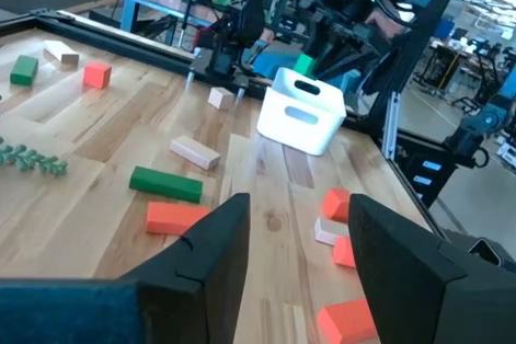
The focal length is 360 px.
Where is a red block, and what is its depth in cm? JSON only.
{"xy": [96, 76], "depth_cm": 54.5}
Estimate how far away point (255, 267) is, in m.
0.334
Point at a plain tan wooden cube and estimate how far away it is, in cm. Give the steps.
Position in the image: (186, 147)
Endpoints: (172, 140), (216, 162)
Size in pixels = √((216 - 172)² + (162 - 140)²) = 49 px
Actual size ≈ 6.5 cm
Depth = focal length × actual size / size in pixels = 360 × 6.5 / 49 = 47.8 cm
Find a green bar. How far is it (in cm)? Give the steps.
Position in the image: (152, 181)
Endpoints: (130, 176), (202, 193)
Size in pixels = √((202 - 130)² + (193 - 176)²) = 74 px
Actual size ≈ 7.6 cm
Depth = focal length × actual size / size in pixels = 360 × 7.6 / 74 = 37.0 cm
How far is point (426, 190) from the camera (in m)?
0.864
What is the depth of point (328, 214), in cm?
45.0
